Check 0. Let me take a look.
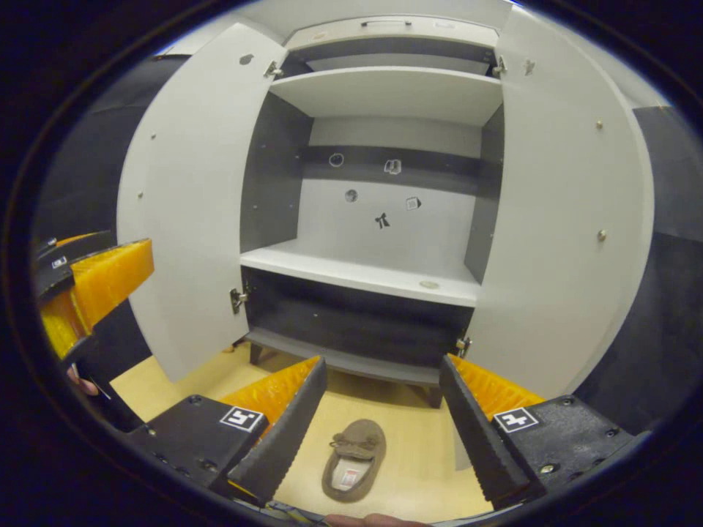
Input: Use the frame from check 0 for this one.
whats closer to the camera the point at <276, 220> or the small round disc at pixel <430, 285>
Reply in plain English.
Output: The small round disc at pixel <430, 285> is in front.
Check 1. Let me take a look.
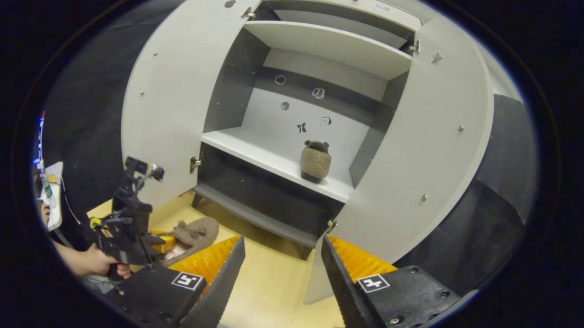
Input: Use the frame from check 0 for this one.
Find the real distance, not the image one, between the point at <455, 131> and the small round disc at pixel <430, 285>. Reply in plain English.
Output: I get 19.3 in.
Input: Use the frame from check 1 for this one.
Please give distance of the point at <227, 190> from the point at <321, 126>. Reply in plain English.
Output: approx 17.5 in
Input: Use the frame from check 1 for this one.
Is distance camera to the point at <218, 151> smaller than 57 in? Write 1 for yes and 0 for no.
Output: 1
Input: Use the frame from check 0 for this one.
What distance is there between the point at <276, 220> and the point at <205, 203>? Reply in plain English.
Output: Best guess: 10.3 in.
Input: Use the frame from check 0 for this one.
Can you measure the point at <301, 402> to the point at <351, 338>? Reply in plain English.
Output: I'd say 17.2 in.
